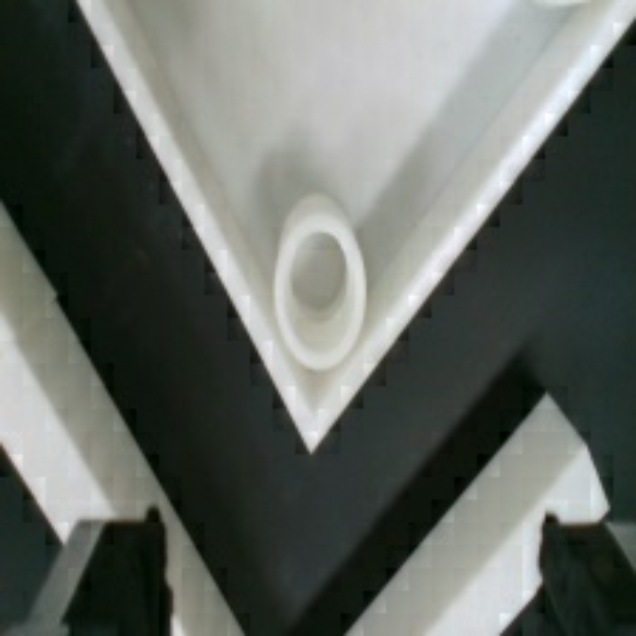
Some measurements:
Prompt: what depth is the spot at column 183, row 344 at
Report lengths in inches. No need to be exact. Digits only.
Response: 7

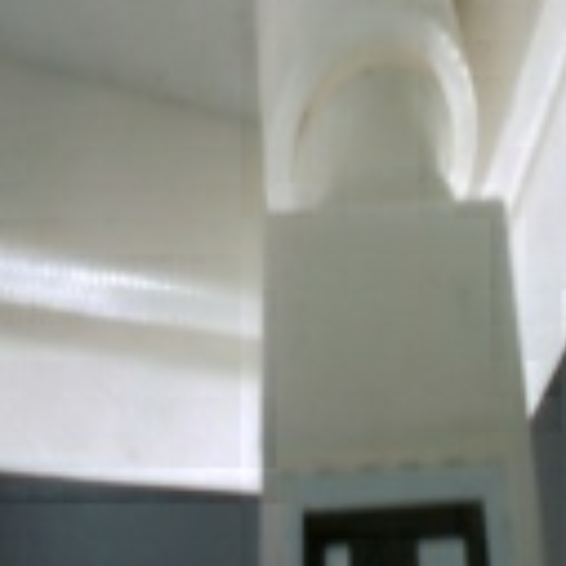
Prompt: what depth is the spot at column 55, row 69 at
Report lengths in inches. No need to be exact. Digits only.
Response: 5

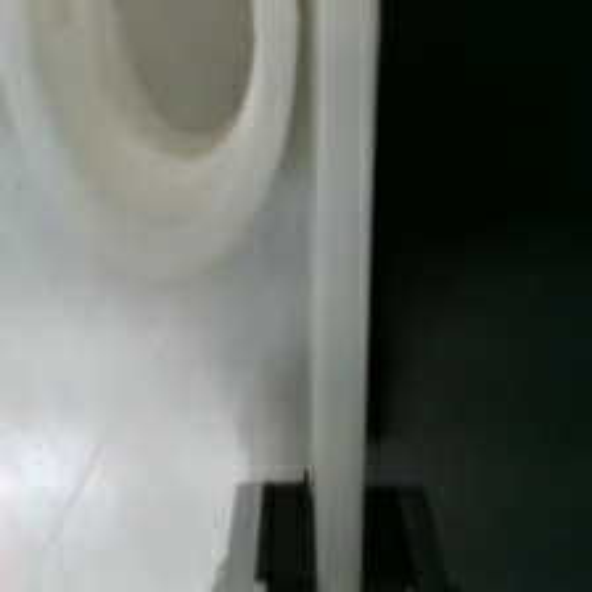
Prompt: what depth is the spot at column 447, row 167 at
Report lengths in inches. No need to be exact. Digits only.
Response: 4

